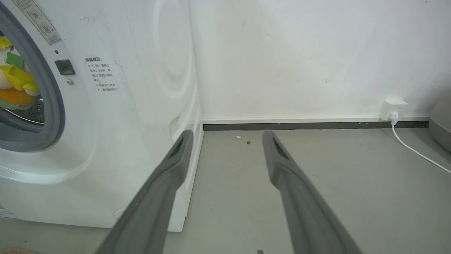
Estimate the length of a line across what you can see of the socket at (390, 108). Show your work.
Actual span ≈ 9.2 cm
Endpoints: (382, 105), (402, 114)
Apparent span = √((402 − 382)² + (114 − 105)²) = 22 px
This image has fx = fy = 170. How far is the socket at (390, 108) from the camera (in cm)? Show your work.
Depth = focal length × actual span ÷ apparent span = 170 × 9.2 ÷ 22 = 71.1 cm
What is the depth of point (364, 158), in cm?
70.5
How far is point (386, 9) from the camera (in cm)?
59.1
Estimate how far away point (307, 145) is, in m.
0.783
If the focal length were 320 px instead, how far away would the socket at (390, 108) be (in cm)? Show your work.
Depth = focal length × actual span ÷ apparent span = 320 × 9.2 ÷ 22 = 133.8 cm
